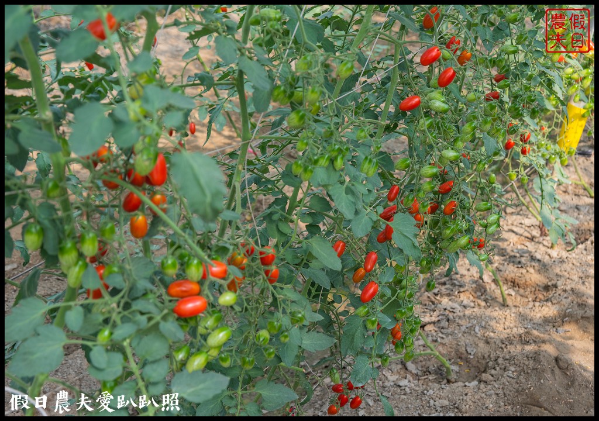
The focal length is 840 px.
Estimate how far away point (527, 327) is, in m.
1.792
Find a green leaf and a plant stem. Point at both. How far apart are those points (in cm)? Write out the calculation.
Green leaf: pixel (199, 183), depth: about 101.0 cm
Plant stem: pixel (437, 356), depth: about 161.7 cm
Difference in the image plane: about 49.7 cm
Depth difference = 161.7 - 101.0 = 60.7 cm
Distance = sqrt(difference in the image plane^2 + depth difference^2) = sqrt(49.7^2 + 60.7^2) = 78.5 cm
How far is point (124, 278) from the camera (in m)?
1.097
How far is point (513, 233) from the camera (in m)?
2.127
